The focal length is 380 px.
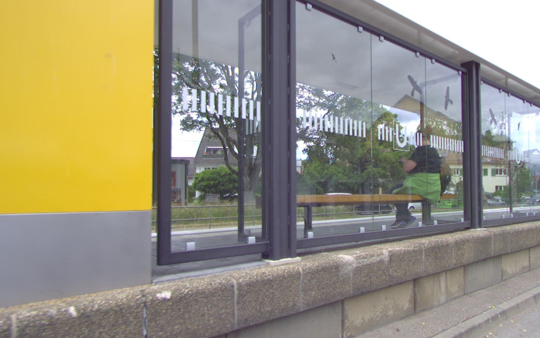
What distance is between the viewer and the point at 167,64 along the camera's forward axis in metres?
2.52

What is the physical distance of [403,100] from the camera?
7.77 m

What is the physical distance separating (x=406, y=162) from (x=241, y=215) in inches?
549

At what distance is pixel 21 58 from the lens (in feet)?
6.51

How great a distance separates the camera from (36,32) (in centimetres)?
203

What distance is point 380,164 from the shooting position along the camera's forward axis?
144 inches

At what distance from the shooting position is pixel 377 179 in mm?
3850

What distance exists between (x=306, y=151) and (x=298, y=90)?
62.4ft

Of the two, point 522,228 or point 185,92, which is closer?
point 185,92

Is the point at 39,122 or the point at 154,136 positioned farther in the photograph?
the point at 154,136

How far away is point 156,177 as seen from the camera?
2.41 meters

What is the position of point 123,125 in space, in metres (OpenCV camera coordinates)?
(-0.89, -0.25, 2.30)

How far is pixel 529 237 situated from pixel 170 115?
19.3ft

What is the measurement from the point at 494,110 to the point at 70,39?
9144 mm

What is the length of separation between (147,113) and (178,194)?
545mm

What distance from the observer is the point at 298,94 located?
3.21 metres

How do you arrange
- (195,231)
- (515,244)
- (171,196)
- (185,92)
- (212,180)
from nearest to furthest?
(171,196) < (185,92) < (195,231) < (515,244) < (212,180)

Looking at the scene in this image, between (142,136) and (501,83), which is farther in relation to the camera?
(501,83)

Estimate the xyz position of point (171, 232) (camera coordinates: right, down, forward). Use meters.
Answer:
(-1.32, 0.82, 5.05)

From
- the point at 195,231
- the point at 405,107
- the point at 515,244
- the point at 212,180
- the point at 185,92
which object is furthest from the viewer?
the point at 212,180

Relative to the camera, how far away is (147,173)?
93.5 inches

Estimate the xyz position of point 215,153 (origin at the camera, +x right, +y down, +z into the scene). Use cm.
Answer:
(-736, -199, 5109)

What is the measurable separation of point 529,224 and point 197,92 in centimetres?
583
